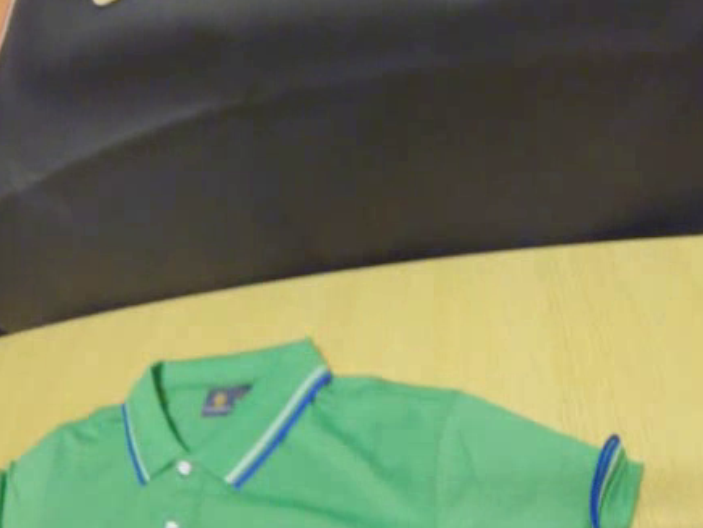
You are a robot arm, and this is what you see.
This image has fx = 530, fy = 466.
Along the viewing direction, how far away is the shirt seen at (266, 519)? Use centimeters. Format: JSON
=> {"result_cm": 26.0}
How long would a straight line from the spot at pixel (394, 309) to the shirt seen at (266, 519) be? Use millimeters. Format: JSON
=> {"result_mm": 206}
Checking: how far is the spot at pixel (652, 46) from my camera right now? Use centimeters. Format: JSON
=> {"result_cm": 30.2}
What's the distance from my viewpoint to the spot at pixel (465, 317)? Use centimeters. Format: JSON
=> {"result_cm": 37.0}
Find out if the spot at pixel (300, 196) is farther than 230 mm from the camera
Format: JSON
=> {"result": true}
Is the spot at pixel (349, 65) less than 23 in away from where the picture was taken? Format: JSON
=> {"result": true}
